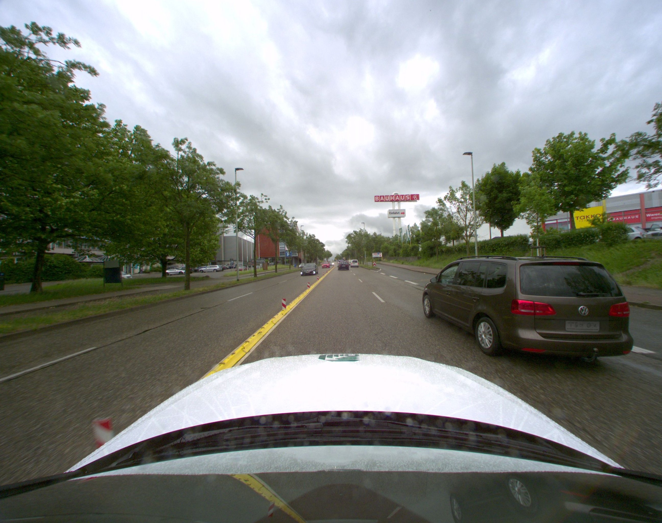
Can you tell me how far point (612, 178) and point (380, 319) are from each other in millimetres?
20824

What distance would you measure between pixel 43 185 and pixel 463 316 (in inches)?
471

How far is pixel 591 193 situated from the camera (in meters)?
17.5

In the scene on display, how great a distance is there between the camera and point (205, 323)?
6.71m

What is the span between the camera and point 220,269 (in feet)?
184

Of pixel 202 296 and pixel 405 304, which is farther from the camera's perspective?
pixel 202 296

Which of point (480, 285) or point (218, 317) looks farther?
point (218, 317)

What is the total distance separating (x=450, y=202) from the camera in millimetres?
24789

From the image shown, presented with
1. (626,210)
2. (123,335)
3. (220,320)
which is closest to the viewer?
(123,335)

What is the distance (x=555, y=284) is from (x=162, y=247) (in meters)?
37.4

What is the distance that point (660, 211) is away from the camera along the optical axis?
25542mm

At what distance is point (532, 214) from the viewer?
1635 cm

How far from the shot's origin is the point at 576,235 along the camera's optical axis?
54.5 ft

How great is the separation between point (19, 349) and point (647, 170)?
1868 cm

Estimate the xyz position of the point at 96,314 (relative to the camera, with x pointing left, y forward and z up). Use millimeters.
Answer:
(8296, 8604, -1878)

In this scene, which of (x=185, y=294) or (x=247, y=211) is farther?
(x=247, y=211)

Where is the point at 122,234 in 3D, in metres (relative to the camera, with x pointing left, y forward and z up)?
(15.36, 17.86, 1.82)

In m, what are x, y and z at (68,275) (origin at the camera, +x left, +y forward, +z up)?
(45.49, 42.12, -2.52)

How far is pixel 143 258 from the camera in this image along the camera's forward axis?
31606 millimetres

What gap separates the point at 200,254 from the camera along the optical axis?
96.7ft

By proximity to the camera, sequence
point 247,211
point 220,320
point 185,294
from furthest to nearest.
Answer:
point 247,211 → point 185,294 → point 220,320

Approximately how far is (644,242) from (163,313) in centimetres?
2326

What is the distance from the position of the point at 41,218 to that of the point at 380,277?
2199 centimetres
